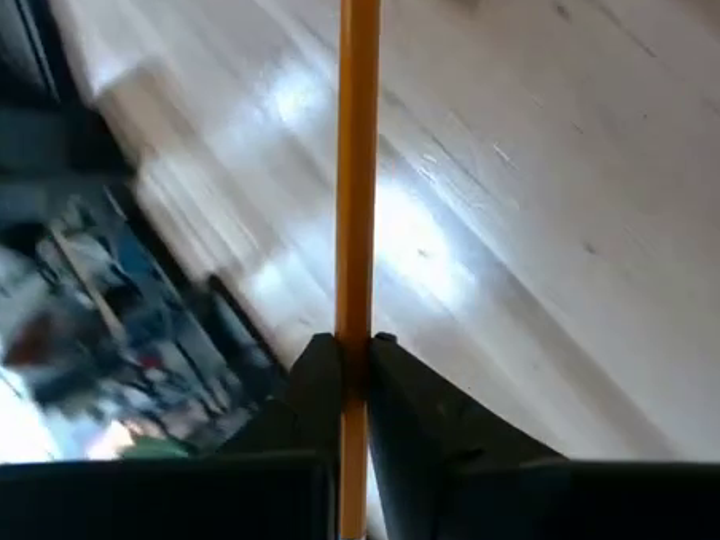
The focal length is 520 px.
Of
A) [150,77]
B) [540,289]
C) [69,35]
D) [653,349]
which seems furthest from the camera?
[69,35]

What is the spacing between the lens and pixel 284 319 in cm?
36.5

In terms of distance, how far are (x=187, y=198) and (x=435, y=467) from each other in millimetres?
390

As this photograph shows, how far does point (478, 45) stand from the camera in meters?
0.136

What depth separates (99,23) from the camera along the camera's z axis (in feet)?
1.238

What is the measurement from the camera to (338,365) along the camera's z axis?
0.291 ft

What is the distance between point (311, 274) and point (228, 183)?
8.7cm

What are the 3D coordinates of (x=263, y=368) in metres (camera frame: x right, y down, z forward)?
(-0.088, 0.089, 0.462)

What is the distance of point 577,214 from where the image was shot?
0.453 ft

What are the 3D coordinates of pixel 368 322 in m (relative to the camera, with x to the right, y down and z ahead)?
(0.001, 0.010, 0.100)

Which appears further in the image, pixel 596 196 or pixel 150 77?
pixel 150 77

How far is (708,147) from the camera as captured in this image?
0.352ft

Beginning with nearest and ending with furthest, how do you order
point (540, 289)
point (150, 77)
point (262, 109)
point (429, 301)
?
point (540, 289) < point (429, 301) < point (262, 109) < point (150, 77)

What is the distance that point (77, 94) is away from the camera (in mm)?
550

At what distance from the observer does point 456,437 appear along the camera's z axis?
0.065 m

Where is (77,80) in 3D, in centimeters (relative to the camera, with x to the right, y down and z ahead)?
(-30.3, -20.3, 52.8)

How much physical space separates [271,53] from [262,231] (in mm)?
126

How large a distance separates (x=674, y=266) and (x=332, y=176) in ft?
0.445

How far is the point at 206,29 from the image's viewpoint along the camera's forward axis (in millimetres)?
249

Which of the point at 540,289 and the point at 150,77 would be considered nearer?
the point at 540,289

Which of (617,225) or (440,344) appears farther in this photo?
(440,344)

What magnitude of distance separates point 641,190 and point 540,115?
0.030 m

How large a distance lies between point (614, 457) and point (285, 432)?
0.146 meters
